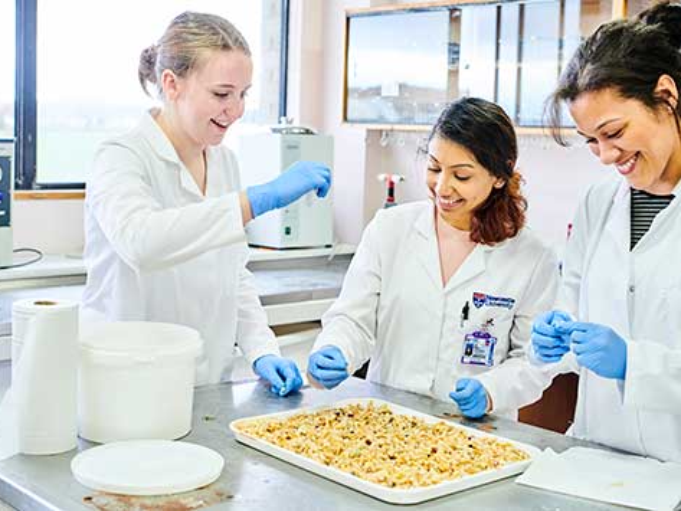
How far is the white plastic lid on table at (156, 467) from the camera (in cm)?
142.9
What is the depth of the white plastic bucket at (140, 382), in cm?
156.6
